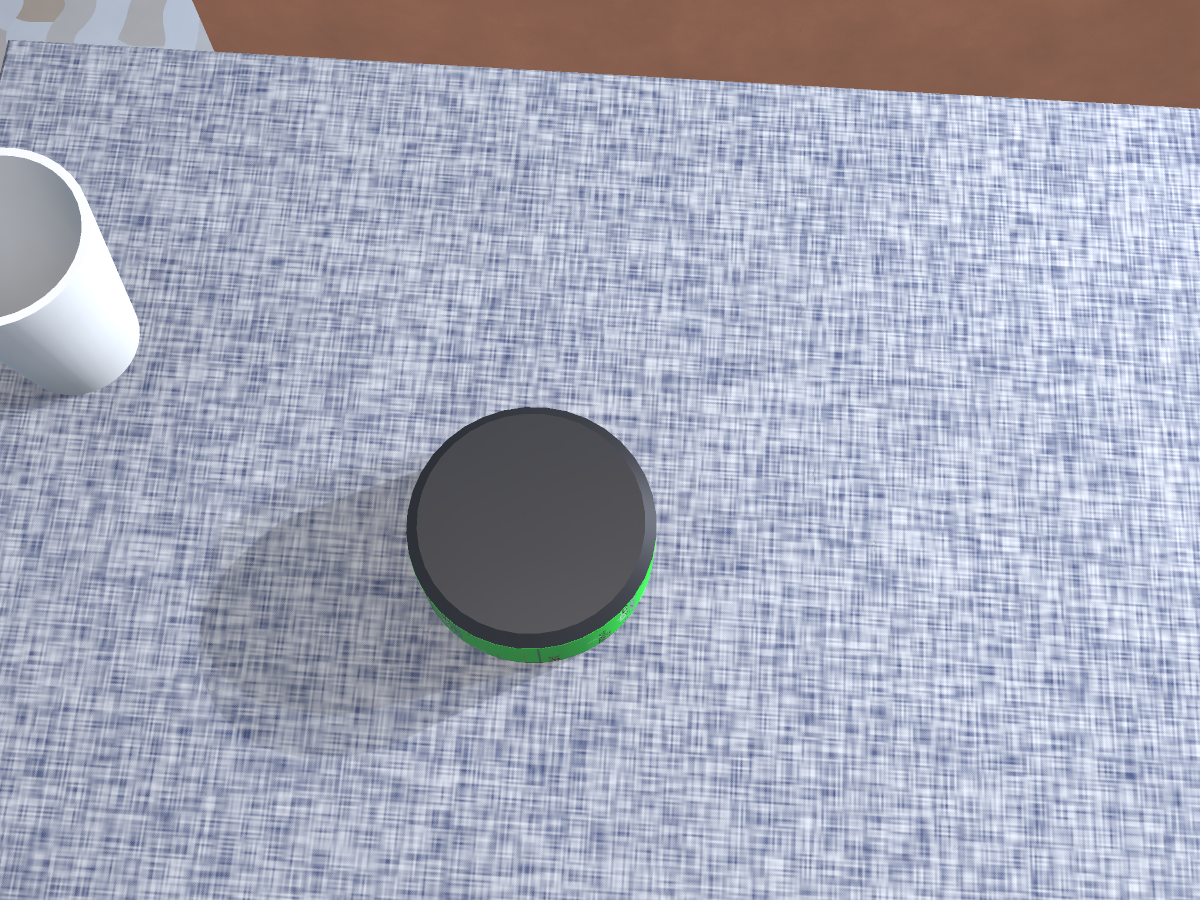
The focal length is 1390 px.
depth of the point at (x=718, y=576)
A) 76 mm B) 498 mm C) 143 mm D) 267 mm
B
How far do you reckon the cup at pixel (x=34, y=258) is from the can at pixel (x=532, y=534)?
A) 85 mm B) 135 mm C) 213 mm D) 337 mm
C
Estimate the distance from the camera to the can at pixel (x=532, y=534).
A) 775 mm B) 1285 mm C) 467 mm
C
